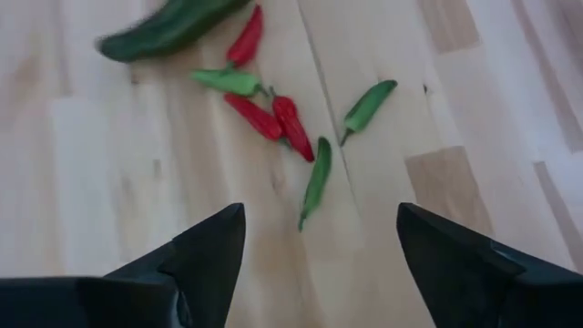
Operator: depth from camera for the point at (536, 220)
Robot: 208 millimetres.
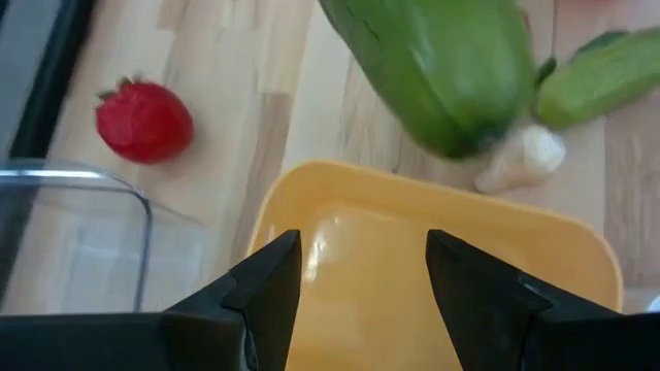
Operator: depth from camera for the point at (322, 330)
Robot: 259 millimetres.
